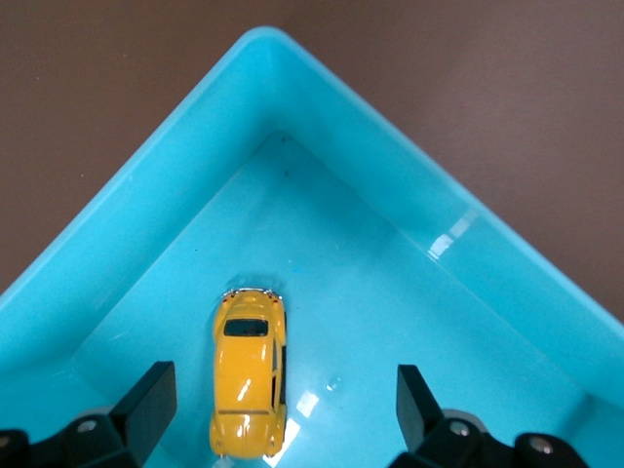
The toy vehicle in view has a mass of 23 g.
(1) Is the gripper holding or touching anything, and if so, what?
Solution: The gripper doesn't appear to be holding anything; its fingers are open.
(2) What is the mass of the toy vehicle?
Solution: The toy vehicle has a mass of 23 g.
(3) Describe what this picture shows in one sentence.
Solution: A yellow toy car sits in a bright blue plastic tray on a brown surface, with two black gripper fingers at the bottom edge of the view.
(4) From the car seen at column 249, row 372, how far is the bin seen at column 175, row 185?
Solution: 118 millimeters.
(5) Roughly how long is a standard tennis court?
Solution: A standard tennis court is about 23.8 metres (78 feet) long.
